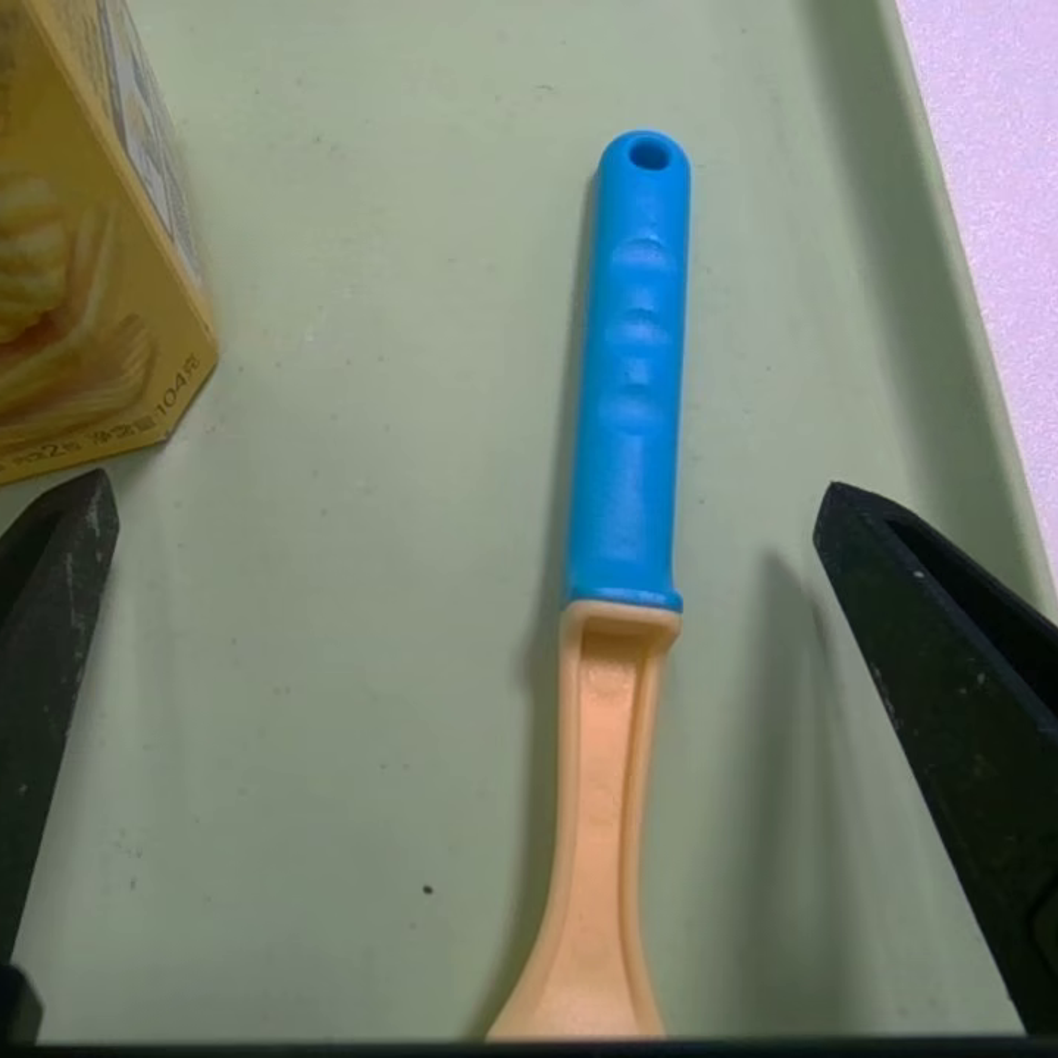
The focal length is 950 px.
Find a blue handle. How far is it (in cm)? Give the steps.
Location: (619, 556)
Opposite edges: (582, 369), (680, 371)
Apparent span = sqrt((680 - 582)^2 + (371 - 369)^2) = 98 px
Actual span: about 1.3 cm
Depth = focal length * actual span / apparent span = 950 * 1.3 / 98 = 12.6 cm
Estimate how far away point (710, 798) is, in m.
0.13
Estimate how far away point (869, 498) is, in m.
0.11
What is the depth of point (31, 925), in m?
0.13
